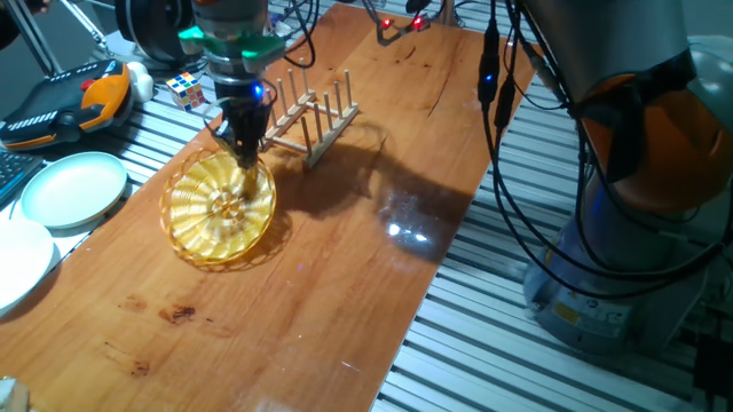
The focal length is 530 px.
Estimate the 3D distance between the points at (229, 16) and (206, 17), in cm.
3.3
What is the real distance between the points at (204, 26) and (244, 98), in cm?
12.3
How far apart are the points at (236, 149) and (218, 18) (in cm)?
22.4
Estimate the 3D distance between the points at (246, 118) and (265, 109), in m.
0.066
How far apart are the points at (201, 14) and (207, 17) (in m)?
0.012
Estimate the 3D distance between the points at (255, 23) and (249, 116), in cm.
17.2
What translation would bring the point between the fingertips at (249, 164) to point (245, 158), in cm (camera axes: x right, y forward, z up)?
0.0, -2.7, 0.8
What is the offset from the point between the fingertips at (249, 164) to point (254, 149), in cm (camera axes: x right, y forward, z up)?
1.4, -1.8, 2.5
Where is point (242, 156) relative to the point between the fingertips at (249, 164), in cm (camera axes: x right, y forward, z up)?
-0.4, -3.7, 1.1
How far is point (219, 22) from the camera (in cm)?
72.3
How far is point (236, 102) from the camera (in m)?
0.819
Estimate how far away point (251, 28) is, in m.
0.745
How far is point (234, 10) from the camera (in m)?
0.713
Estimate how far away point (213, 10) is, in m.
0.711
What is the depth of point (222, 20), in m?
0.720
